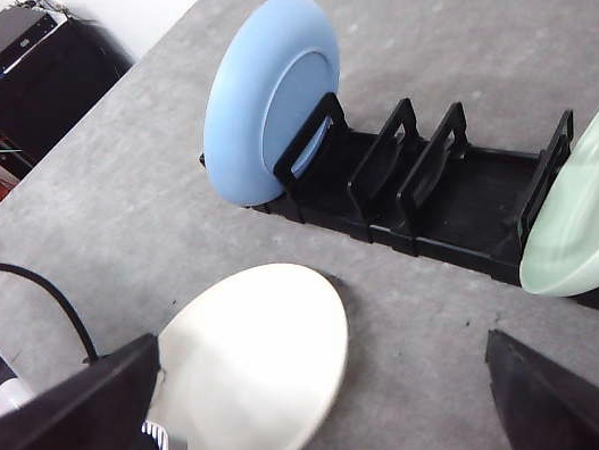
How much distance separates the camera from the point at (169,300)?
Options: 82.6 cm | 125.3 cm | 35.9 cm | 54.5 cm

54.5 cm

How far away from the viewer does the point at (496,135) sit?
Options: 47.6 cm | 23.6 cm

47.6 cm

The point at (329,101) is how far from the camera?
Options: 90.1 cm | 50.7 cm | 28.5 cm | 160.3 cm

50.7 cm

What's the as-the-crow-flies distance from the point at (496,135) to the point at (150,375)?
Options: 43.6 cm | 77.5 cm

43.6 cm

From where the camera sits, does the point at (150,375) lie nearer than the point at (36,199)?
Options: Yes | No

Yes

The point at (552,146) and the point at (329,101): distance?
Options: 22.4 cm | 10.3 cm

22.4 cm

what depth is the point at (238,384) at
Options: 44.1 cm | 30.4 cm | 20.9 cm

44.1 cm

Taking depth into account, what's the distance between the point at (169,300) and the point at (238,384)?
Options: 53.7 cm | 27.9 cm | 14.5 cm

14.5 cm

